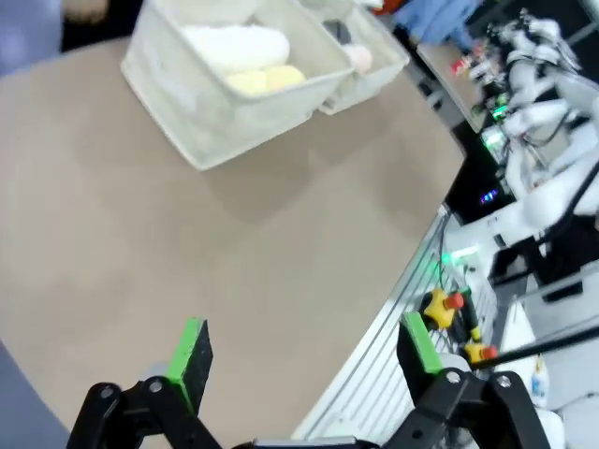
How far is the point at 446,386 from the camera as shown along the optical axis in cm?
9.0

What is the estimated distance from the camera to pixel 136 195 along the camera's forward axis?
357 mm

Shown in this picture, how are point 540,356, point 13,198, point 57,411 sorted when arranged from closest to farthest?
1. point 57,411
2. point 13,198
3. point 540,356

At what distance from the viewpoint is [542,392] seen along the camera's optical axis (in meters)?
1.053

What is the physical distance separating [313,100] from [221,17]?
215 mm

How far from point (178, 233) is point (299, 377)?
22.4 cm

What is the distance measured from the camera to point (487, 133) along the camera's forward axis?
1.707m

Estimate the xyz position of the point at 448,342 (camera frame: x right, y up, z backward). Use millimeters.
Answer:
(402, -304, -819)

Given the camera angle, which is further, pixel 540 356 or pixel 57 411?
pixel 540 356

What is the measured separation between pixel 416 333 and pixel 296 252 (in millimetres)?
343

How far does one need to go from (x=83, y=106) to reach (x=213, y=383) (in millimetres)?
369

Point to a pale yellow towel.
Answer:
(267, 81)

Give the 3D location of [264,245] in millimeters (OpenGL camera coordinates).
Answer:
(-45, -20, -435)

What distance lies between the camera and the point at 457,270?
955 millimetres

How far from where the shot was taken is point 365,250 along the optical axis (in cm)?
54.6

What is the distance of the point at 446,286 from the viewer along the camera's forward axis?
3.013 ft

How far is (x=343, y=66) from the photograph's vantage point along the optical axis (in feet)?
1.686

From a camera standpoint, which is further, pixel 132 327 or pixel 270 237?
pixel 270 237
